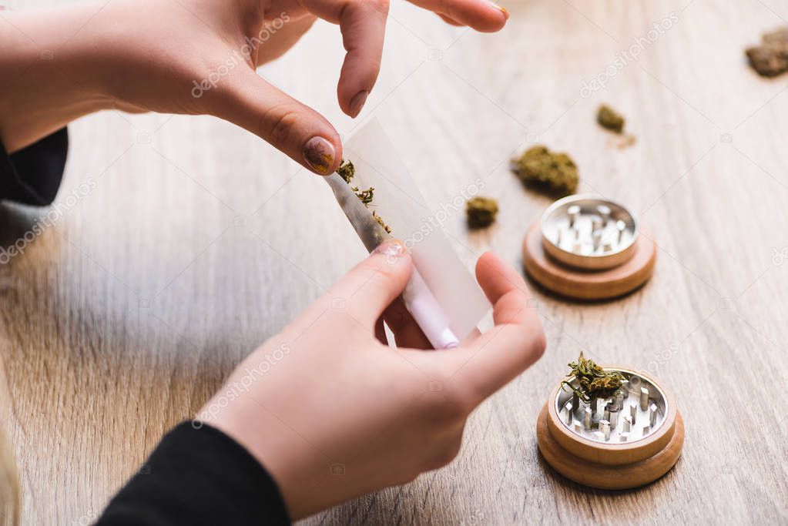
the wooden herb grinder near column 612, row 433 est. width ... 2 inches
